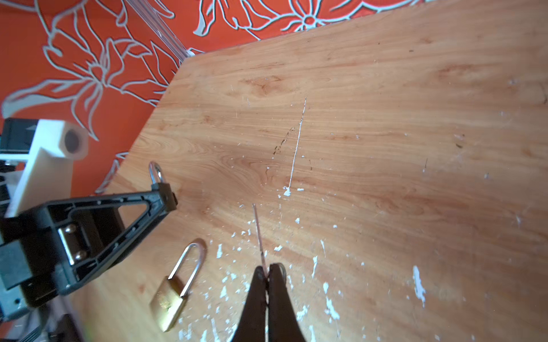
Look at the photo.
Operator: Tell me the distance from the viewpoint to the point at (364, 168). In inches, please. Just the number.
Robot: 10.2
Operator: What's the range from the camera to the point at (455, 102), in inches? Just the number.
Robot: 9.5
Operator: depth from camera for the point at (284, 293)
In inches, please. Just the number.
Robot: 2.9
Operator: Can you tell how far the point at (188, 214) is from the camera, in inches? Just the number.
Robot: 14.7
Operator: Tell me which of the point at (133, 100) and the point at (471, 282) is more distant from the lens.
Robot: point at (133, 100)
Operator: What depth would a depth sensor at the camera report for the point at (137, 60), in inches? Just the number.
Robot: 24.9
